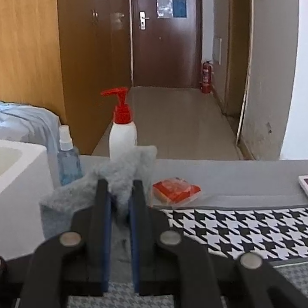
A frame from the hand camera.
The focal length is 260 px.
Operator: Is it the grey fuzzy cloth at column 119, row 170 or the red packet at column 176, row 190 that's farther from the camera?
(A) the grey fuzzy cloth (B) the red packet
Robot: B
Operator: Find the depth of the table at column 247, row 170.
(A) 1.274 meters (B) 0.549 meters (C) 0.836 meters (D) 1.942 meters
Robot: B
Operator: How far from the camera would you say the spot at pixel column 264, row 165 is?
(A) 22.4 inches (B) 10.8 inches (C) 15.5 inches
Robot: A
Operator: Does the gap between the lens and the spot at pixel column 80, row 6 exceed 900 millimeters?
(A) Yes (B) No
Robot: A
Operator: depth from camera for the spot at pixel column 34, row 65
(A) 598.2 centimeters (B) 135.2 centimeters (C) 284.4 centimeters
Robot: B
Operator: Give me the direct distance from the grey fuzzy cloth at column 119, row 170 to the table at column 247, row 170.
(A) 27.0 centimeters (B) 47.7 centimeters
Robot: B
